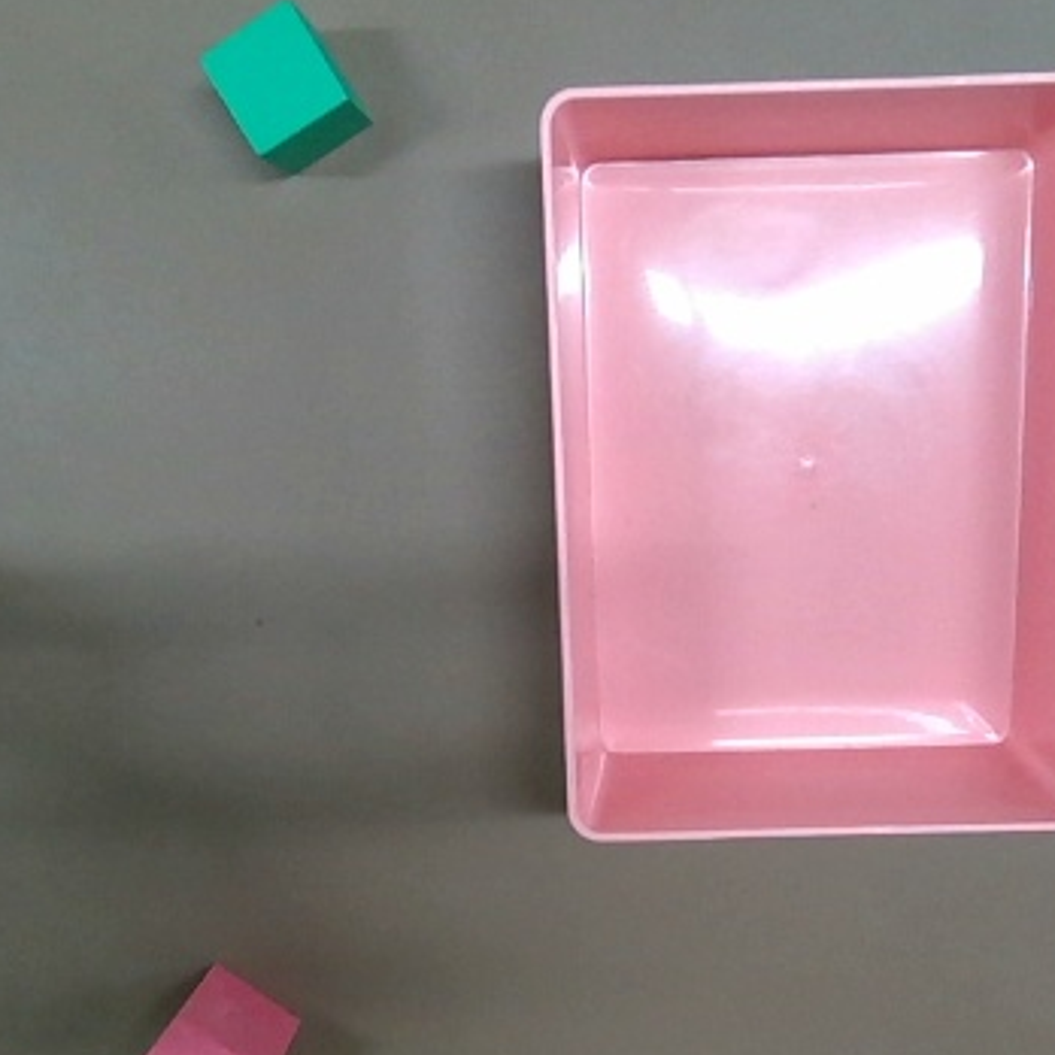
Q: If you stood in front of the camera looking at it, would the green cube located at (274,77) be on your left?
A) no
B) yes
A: A
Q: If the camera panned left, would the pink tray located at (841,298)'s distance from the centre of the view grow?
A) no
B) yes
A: B
